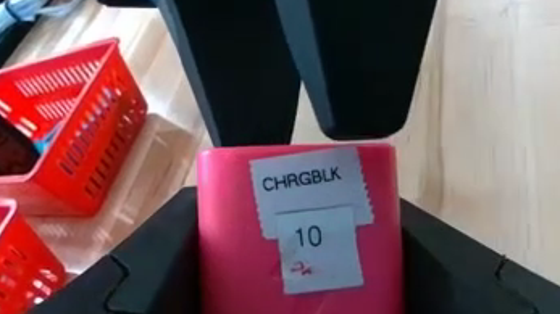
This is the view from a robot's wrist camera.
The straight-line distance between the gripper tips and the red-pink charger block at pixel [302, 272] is 1.3 in.
